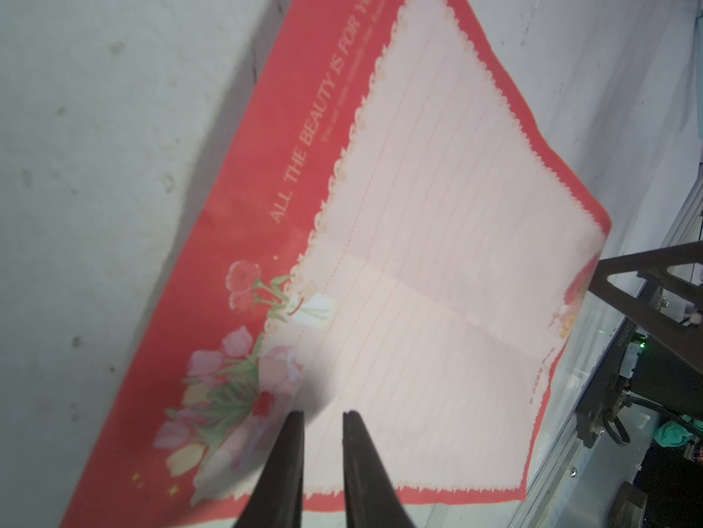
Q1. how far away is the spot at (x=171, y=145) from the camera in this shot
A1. Roughly 6.1 centimeters.

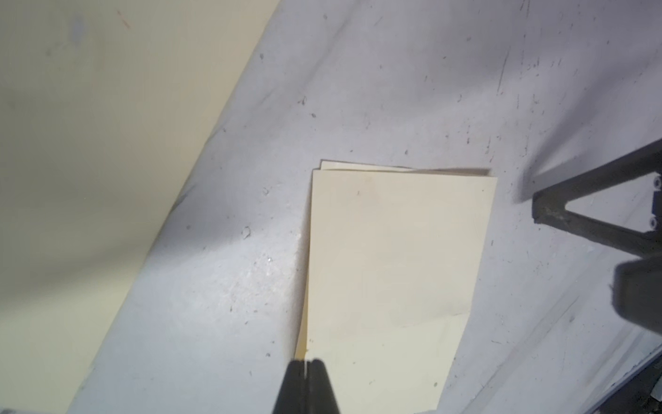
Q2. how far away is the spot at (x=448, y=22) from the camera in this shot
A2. Roughly 14.1 centimeters.

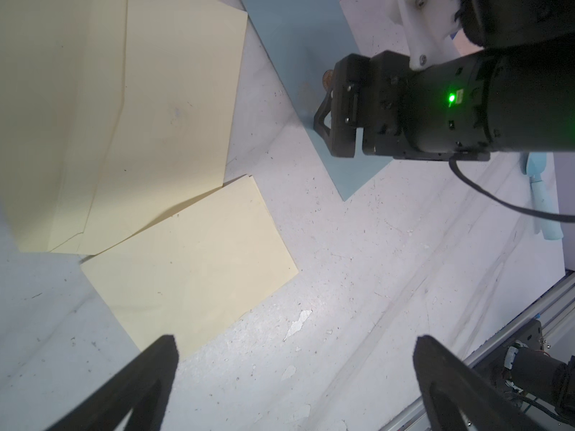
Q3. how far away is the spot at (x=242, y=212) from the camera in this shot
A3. Roughly 23.0 centimeters.

